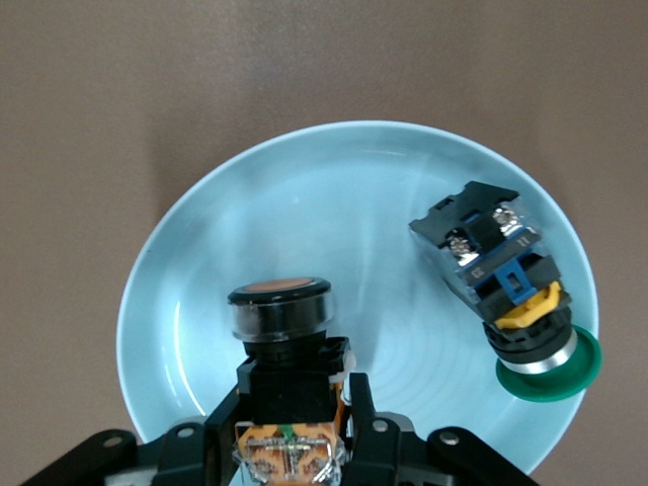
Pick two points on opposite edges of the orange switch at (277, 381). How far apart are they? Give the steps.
Physical span ≈ 3.5 cm
Edge pixels: (239, 383), (343, 380)
Span in the image = sqrt((343 - 239)^2 + (383 - 380)^2) = 104 px
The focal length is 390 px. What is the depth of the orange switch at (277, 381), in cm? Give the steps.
Depth = focal length * physical span / span in the image = 390 * 3.5 / 104 = 13.1 cm
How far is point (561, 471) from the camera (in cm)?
20.0
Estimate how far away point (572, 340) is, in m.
0.14
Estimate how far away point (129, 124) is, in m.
0.14
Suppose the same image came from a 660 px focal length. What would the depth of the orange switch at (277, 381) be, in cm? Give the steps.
Depth = focal length * physical span / span in the image = 660 * 3.5 / 104 = 22.2 cm
